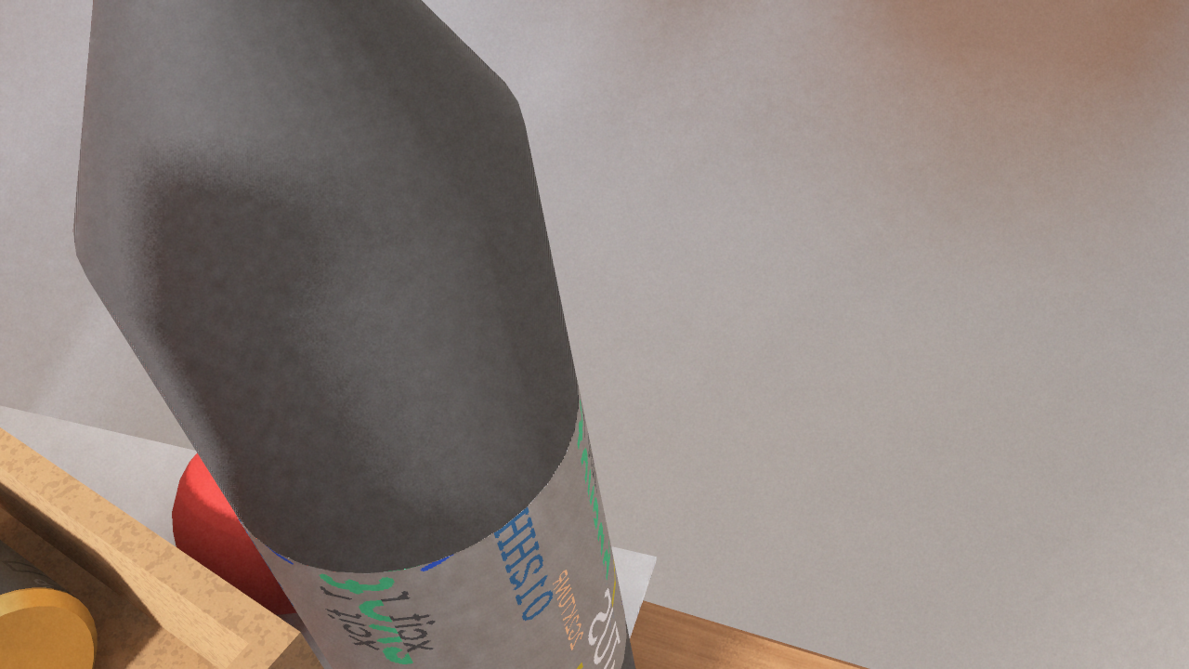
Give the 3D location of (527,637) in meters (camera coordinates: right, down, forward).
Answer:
(-0.017, 0.076, 0.285)

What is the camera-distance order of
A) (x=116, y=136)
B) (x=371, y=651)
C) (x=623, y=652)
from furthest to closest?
(x=623, y=652) > (x=371, y=651) > (x=116, y=136)

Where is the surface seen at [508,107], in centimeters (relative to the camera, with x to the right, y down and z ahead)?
(-1.6, -4.3, 21.7)

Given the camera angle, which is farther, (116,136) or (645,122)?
(645,122)

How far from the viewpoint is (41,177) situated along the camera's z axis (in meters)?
1.669

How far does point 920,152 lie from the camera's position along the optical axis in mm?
1472

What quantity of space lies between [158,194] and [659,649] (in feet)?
0.875

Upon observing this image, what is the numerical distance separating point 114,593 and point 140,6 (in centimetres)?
32.0

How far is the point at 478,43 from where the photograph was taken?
1.770m

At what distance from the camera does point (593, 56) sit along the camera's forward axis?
170.9 centimetres

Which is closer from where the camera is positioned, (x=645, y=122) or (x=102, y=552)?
(x=102, y=552)

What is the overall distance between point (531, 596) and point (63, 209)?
60.74 inches

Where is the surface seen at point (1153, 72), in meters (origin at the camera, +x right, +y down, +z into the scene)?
(0.749, -0.352, 1.526)

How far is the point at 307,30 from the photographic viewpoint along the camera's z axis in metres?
0.179

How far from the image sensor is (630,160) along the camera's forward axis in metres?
1.532

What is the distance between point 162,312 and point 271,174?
3.3cm

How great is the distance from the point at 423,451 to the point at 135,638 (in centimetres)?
25.6

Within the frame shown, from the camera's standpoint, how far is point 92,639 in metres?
0.390

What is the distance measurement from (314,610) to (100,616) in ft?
0.656

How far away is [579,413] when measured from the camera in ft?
0.891

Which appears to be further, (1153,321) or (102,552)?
(1153,321)

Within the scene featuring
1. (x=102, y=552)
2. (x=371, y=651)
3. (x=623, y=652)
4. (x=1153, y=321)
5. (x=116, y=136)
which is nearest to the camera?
(x=116, y=136)

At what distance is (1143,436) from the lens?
1141mm
